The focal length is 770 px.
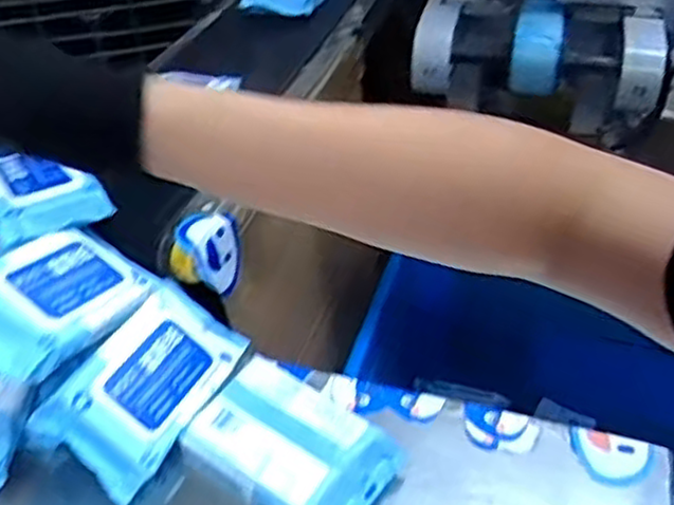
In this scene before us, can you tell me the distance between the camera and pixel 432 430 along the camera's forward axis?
66.4cm

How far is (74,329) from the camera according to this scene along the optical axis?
1.926ft

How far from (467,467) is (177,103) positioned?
1.421 ft

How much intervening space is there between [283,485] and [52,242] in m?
0.296

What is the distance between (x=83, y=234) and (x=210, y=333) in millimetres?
148

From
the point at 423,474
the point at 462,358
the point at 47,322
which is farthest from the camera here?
the point at 462,358

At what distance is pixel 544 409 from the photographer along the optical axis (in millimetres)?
1516

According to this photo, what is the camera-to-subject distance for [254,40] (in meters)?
1.210

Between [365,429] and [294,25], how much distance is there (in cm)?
75.3

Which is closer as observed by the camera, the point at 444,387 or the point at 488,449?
the point at 488,449

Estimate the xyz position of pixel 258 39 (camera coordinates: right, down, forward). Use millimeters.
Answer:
(-125, -339, 1206)

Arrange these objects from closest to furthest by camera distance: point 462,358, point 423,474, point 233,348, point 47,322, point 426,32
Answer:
point 47,322 < point 423,474 < point 233,348 < point 426,32 < point 462,358

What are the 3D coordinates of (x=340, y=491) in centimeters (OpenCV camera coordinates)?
(0.2, 18.3, 58.8)

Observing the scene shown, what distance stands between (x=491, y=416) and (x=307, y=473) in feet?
0.598

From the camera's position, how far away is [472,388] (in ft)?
4.997

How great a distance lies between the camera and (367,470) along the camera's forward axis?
1.987 feet

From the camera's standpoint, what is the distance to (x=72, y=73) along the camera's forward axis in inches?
65.93

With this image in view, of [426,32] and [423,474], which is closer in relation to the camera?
[423,474]

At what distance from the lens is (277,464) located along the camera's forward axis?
593mm

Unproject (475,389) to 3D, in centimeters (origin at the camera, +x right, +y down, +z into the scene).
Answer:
(27.3, 27.0, 152.4)

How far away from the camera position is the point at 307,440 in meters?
0.610

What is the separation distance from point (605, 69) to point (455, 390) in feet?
2.686

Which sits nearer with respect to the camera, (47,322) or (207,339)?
(47,322)
